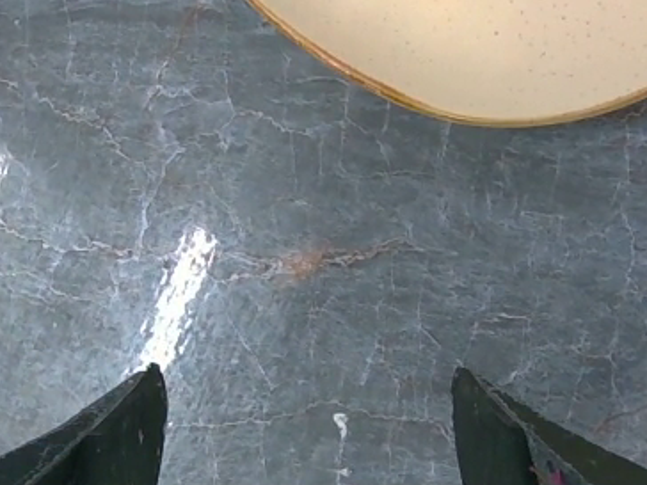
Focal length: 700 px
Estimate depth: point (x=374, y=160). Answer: About 24.0 centimetres.
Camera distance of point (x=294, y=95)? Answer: The camera is 24.8 centimetres from point (x=294, y=95).
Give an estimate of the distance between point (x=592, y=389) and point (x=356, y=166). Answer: approx 10.7 centimetres
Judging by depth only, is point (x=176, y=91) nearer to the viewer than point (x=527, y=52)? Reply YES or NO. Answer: NO.
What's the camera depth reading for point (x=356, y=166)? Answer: Somewhere near 24.1 centimetres.
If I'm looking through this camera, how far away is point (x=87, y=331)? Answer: It's about 25.9 centimetres away.
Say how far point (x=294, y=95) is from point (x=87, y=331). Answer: Roughly 11.6 centimetres in a straight line.
